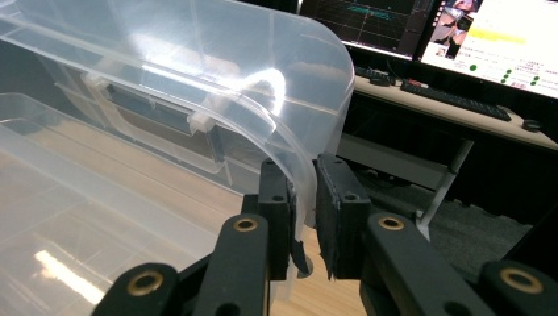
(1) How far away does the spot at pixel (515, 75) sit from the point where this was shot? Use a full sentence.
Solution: The spot at pixel (515, 75) sits 1.25 meters from the camera.
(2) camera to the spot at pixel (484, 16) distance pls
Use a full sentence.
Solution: The scene depth at the spot at pixel (484, 16) is 1.21 meters.
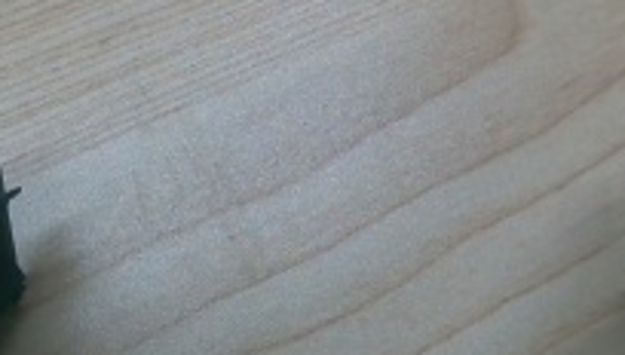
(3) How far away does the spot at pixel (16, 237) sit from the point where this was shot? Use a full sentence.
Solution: The spot at pixel (16, 237) sits 0.10 meters from the camera.
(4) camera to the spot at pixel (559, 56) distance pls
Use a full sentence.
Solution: The scene depth at the spot at pixel (559, 56) is 0.11 meters.
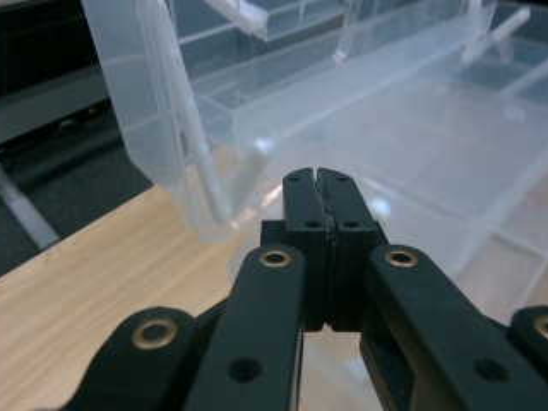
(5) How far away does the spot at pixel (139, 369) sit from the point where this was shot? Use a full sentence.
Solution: The spot at pixel (139, 369) sits 0.05 meters from the camera.
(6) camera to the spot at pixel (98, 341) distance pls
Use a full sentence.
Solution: The scene depth at the spot at pixel (98, 341) is 0.31 meters.
